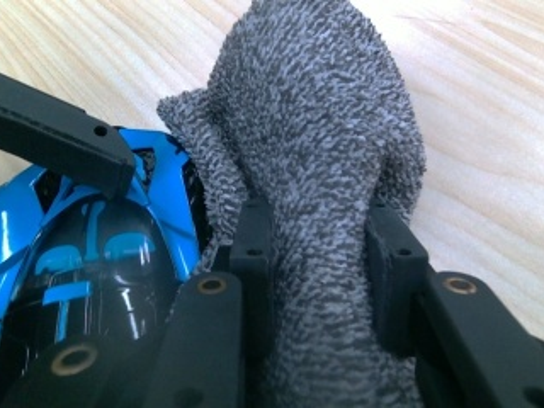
How far away does the bunched grey knitted cloth at x=320, y=153 sit from the point where this was shot?
1. 7.4 centimetres 2. 13.3 centimetres 3. 4.1 centimetres
-> 1
Compute the depth of the spot at pixel x=422, y=123 in camera coordinates.
1. 46.7 centimetres 2. 13.9 centimetres 3. 7.6 centimetres 4. 25.4 centimetres
-> 2
Where along the depth axis is the spot at pixel x=254, y=288, counting from the camera?
1. 28.2 centimetres 2. 13.6 centimetres 3. 6.5 centimetres
-> 3
